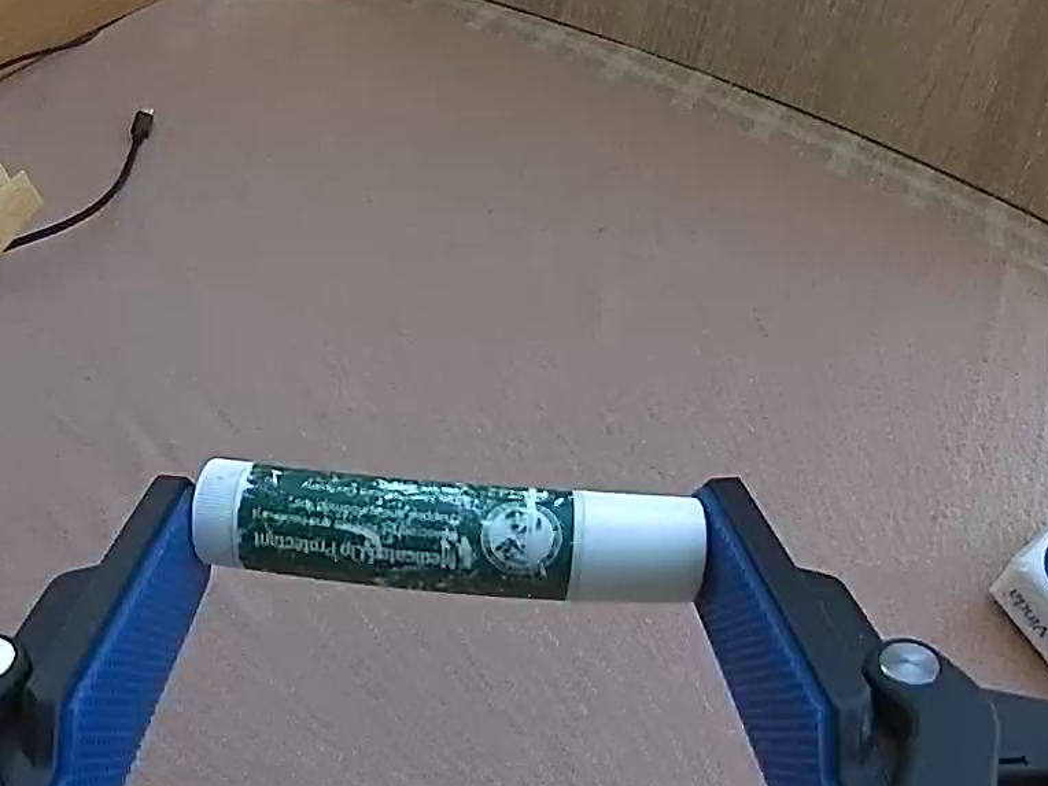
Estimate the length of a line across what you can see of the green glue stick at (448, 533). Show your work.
Actual span: about 1.4 cm
Endpoints: (444, 590), (452, 483)
Span in pixels = sqrt((452 - 444)^2 + (590 - 483)^2) = 107 px
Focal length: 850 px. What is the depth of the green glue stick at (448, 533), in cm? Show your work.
Distance from the camera = focal length * actual span / span in pixels = 850 * 1.4 / 107 = 11.1 cm
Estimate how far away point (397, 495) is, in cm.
10.8
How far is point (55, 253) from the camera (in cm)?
36.0
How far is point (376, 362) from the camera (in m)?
0.315
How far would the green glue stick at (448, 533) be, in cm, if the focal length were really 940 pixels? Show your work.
Distance from the camera = focal length * actual span / span in pixels = 940 * 1.4 / 107 = 12.3 cm
